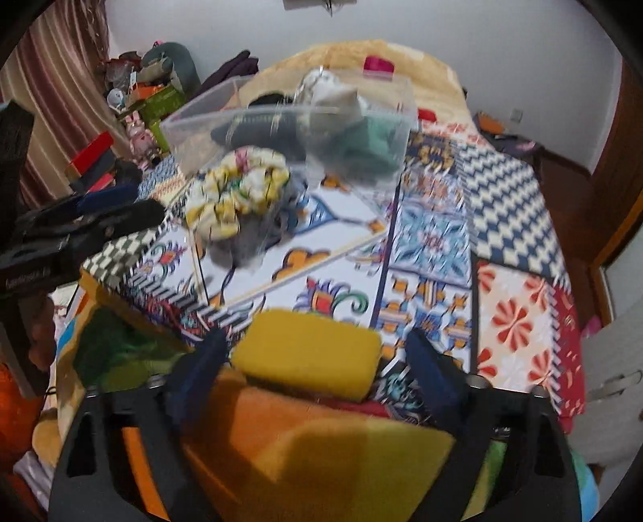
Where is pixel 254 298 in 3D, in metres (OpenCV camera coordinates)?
(-0.039, 0.021, 0.160)

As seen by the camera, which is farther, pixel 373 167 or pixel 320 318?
pixel 373 167

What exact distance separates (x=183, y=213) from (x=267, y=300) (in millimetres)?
142

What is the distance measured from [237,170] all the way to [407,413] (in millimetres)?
199

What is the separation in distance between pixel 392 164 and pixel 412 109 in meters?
0.051

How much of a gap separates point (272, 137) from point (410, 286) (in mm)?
167

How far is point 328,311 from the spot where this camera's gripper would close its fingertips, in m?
0.024

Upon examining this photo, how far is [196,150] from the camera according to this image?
0.751 feet

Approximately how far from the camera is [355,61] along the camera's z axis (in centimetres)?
51.4

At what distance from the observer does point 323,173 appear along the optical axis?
22.0 centimetres

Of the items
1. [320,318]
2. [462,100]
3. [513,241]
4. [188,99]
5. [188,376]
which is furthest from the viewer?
[188,99]

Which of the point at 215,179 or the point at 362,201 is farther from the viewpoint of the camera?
the point at 362,201

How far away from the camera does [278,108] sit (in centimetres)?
17.0

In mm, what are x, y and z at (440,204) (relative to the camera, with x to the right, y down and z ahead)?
(112, -55, 195)

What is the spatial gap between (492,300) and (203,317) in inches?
7.92

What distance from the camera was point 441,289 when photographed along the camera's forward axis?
0.151m

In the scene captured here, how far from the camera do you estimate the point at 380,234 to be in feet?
0.588

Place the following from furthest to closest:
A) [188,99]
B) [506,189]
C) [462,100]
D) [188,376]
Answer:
[188,99]
[462,100]
[506,189]
[188,376]

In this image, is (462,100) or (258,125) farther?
(462,100)

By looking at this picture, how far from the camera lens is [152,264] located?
0.188m

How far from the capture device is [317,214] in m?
0.197

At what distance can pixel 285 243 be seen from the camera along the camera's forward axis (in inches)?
7.25

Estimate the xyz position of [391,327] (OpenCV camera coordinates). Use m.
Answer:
(0.046, 0.036, 0.140)

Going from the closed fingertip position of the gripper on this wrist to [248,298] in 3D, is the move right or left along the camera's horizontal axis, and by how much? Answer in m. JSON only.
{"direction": "left", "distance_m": 0.044}

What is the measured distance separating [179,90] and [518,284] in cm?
195.1

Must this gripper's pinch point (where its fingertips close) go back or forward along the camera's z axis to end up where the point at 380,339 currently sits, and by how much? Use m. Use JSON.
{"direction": "back", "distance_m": 0.022}

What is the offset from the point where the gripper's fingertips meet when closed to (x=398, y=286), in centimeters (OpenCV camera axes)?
(5.3, -2.3, 2.5)
